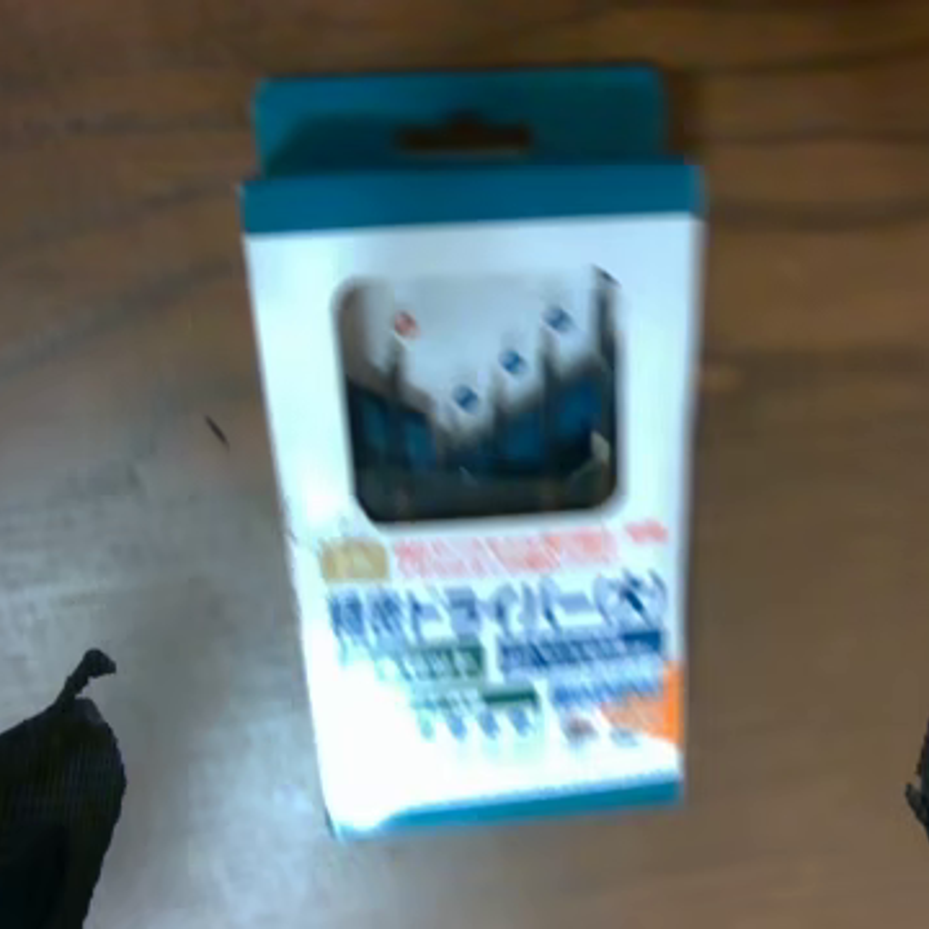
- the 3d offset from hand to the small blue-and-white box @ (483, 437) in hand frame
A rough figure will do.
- left 5 mm / up 11 mm / forward 70 mm
